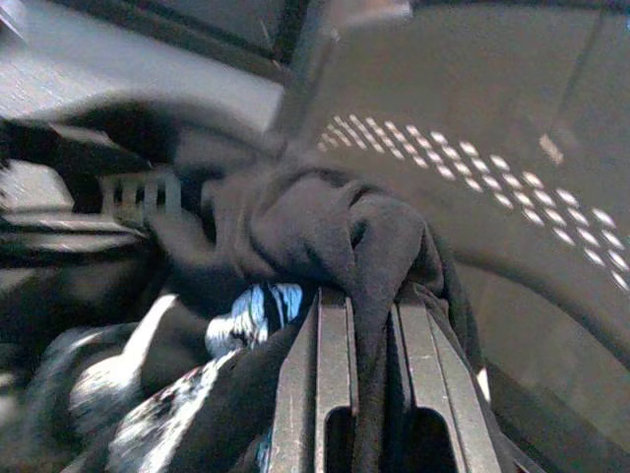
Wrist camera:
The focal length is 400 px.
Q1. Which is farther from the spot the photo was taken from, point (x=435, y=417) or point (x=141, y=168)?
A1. Point (x=141, y=168) is farther.

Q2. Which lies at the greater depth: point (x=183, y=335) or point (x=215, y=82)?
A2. Point (x=215, y=82) is further away.

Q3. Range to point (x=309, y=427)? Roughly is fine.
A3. Somewhere near 64mm.

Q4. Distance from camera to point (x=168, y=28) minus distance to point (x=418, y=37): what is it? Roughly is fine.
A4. I'd say 162mm.

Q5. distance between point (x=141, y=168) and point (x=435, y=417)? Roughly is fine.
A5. Around 147mm, point to point.

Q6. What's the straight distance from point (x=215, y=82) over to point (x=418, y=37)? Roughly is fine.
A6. Best guess: 292mm.

